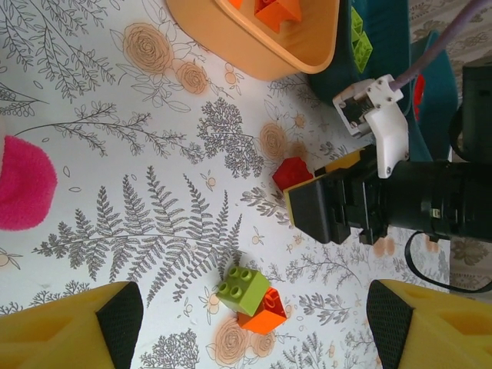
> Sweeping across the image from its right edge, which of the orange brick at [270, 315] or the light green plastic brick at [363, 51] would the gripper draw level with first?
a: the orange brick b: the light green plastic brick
b
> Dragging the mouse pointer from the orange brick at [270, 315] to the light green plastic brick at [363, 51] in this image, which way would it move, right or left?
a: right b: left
a
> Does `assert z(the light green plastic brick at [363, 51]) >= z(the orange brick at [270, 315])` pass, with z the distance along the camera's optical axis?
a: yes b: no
a
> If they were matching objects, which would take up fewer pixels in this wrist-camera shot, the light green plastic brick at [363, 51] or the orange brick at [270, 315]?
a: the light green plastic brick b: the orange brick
a
